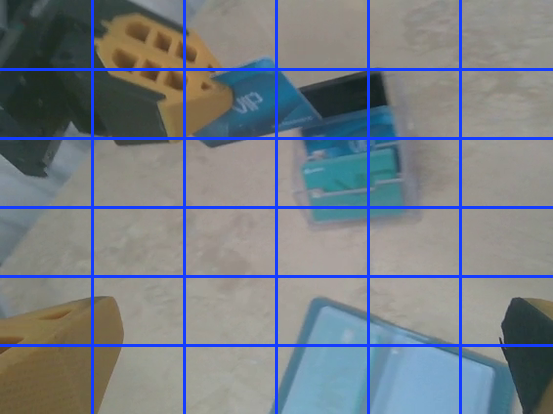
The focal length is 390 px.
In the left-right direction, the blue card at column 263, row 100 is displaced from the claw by 2.7 cm left.
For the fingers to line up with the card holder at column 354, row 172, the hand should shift 3.5 cm right.
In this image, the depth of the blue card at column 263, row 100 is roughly 20.5 cm.
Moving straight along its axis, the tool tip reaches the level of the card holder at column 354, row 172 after 23.5 cm.
